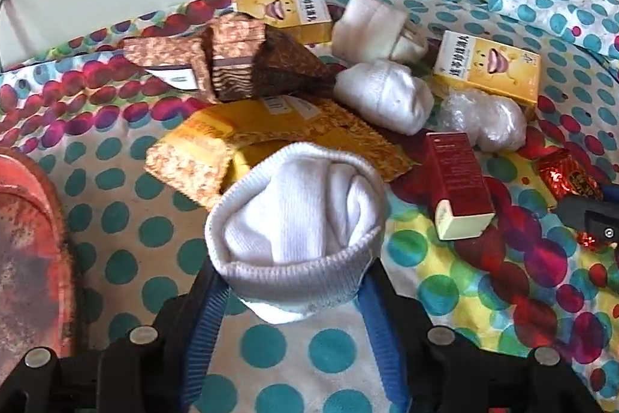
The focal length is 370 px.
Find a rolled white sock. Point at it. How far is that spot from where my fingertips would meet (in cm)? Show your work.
Where the fingertips would meet: pixel (290, 261), depth: about 13.1 cm
Rolled white sock: pixel (295, 232), depth: about 10.1 cm
Forward = object depth - fingertip depth = 10.1 - 13.1 = -3.0 cm
Right of the fingertips: about 0.1 cm
Down from the fingertips: about -1.6 cm
Total distance = sqrt(forward^2 + right^2 + down^2) = sqrt((-3.0)^2 + 0.1^2 + (-1.6)^2) = 3.4 cm
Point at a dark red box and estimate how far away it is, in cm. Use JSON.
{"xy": [460, 184], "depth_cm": 19.6}
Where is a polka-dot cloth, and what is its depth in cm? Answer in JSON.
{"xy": [298, 412], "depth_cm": 15.5}
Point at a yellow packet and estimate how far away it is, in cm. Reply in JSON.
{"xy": [262, 136], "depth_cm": 20.2}
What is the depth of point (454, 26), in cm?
34.9
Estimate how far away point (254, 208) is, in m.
0.108
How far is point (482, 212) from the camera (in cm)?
18.5
